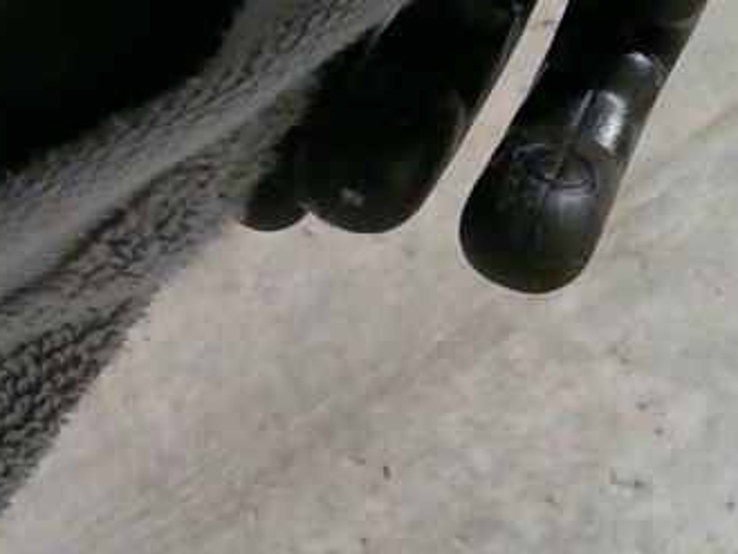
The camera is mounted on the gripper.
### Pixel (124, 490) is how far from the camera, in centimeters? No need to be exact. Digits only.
72

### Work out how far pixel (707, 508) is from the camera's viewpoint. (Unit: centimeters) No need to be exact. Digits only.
66

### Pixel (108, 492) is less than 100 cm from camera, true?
yep

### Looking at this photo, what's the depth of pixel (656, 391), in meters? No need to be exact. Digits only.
0.70

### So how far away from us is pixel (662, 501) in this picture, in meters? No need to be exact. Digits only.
0.67

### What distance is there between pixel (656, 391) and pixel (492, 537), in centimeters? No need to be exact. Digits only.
17

